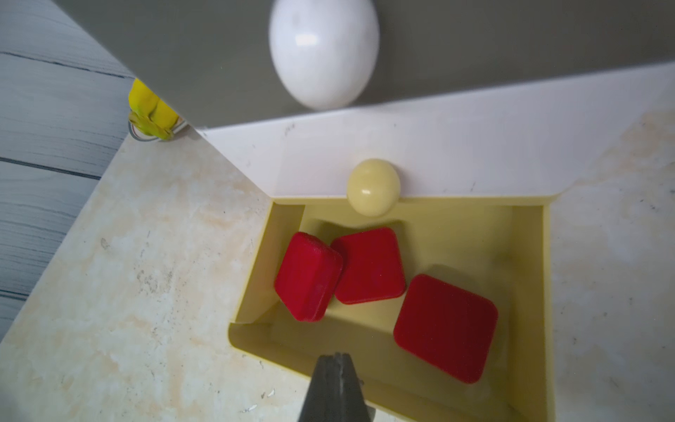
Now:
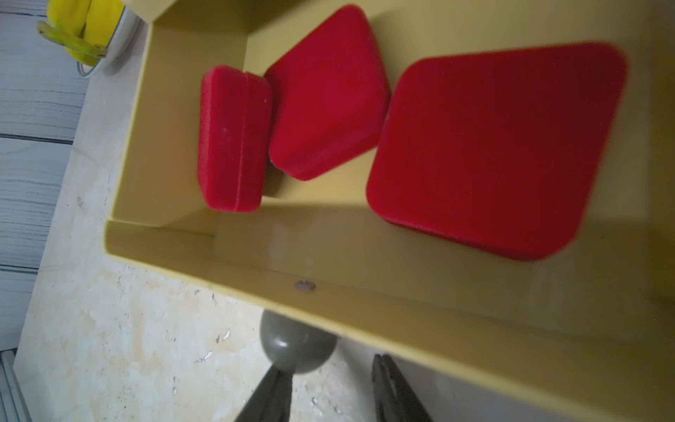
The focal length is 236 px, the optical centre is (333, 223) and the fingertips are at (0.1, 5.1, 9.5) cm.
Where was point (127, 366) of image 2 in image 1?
[160, 411]
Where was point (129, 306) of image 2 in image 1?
[166, 356]
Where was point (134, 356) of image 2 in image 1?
[170, 402]
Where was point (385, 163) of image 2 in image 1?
[404, 322]
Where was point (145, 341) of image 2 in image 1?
[184, 390]
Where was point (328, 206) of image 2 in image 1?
[361, 325]
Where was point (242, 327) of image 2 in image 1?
[285, 388]
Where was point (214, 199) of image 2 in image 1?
[302, 316]
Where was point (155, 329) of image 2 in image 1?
[197, 381]
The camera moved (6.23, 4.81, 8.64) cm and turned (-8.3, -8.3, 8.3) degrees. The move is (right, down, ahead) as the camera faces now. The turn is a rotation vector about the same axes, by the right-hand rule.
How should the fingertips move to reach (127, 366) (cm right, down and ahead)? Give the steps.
In image 1: (160, 411)
Lens distortion: small
Without the rotation = (160, 411) rotated by (8.3, 8.3, -8.3) degrees = (242, 366)
Parallax in x = 242 - 127 = 115 px
Pixels from centre = 242 - 333 = -91 px
Depth = (focal length * move right - pixels from centre * move ahead) / parallax = (236 * 6.23 - (-91) * 8.64) / 115 = (1470.28 - (-786.24)) / 115 = 2256.52 / 115 = 19.6 cm
Right of the camera ~ -17.2 cm
Down from the camera ~ 11.0 cm
Offset = (right, down, depth) - fingertips = (-17.2, 11.0, 19.6) - (0.1, 5.1, 9.5) = (-17.3, 5.9, 10.1) cm
Is that point where the fingertips would close? no
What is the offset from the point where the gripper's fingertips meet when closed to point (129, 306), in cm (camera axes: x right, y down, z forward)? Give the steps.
In image 1: (166, 356)
Lens distortion: small
Without the rotation = (166, 356) rotated by (8.3, 8.3, -8.3) degrees = (237, 323)
Parallax in x = 237 - 129 = 108 px
Pixels from centre = 237 - 333 = -96 px
Depth = (focal length * move right - pixels from centre * move ahead) / parallax = (236 * 6.23 - (-96) * 8.64) / 108 = (1470.28 - (-829.44)) / 108 = 2299.72 / 108 = 21.3 cm
Right of the camera ~ -18.5 cm
Down from the camera ~ 6.9 cm
Offset = (right, down, depth) - fingertips = (-18.5, 6.9, 21.3) - (0.1, 5.1, 9.5) = (-18.6, 1.8, 11.8) cm
Is that point where the fingertips would close? no
